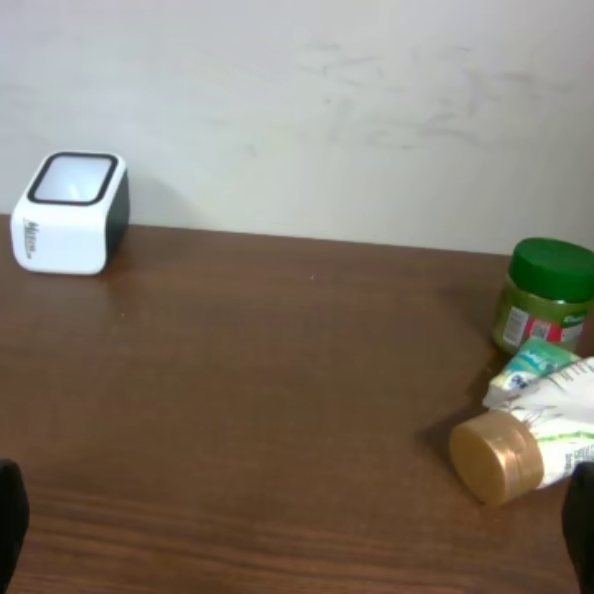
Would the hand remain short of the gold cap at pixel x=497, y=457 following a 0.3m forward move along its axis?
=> no
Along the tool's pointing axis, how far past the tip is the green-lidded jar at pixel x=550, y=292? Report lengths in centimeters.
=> For the fingertips to be even with the green-lidded jar at pixel x=550, y=292, the arm must advance 29.3cm.
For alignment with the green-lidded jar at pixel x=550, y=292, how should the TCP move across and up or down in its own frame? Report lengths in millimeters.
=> To center the green-lidded jar at pixel x=550, y=292 on the tool axis, the gripper moves 193mm to the right and 93mm down.
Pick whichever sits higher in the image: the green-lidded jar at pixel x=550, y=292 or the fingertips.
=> The green-lidded jar at pixel x=550, y=292 is higher in the image.
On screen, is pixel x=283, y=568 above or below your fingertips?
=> Pixel x=283, y=568 appears below the fingertips in the picture.
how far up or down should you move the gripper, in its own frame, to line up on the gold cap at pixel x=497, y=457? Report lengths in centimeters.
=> In the gripper's own frame, the vertical correction needed to align with the gold cap at pixel x=497, y=457 is 12.6cm down.
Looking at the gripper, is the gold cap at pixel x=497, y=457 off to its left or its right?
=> To reach the gold cap at pixel x=497, y=457, the hand has to go right.
